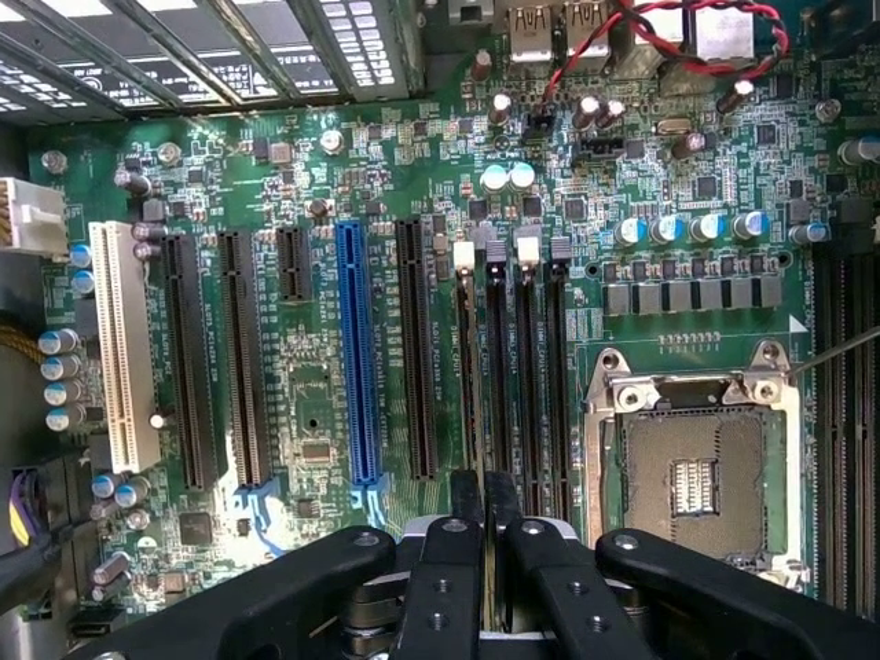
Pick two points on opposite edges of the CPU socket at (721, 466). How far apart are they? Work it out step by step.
True span ≈ 7.8 cm
Opposite edges: (584, 472), (801, 463)
Apparent span = √((801 - 584)² + (472 - 463)²) = 217 px
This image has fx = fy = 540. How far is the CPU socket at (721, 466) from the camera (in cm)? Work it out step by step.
Depth = focal length × true span / apparent span = 540 × 7.8 / 217 = 19.4 cm
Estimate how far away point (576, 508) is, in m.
0.20
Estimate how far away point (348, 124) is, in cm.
19.1
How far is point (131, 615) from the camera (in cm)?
20.4
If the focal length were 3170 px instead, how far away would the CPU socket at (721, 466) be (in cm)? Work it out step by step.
Depth = focal length × true span / apparent span = 3170 × 7.8 / 217 = 113.9 cm
